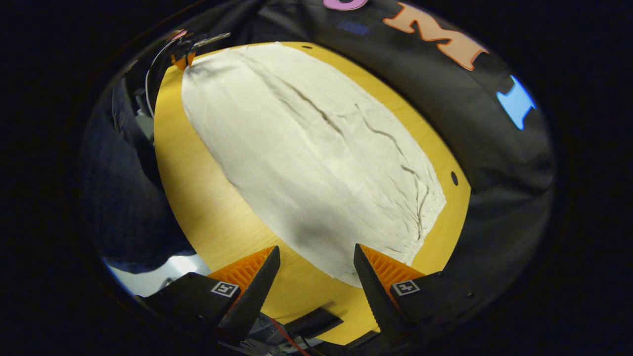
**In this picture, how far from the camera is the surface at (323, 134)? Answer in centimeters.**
Approx. 24.4 cm.

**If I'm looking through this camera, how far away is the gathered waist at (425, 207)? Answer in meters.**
Approx. 0.247 m.

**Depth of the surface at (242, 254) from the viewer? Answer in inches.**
Approx. 6.1 in.

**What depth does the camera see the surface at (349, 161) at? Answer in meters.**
Approx. 0.240 m.

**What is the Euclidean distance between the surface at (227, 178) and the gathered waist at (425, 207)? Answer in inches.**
Approx. 13.0 in.

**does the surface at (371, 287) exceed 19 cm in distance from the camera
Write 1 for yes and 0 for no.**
0

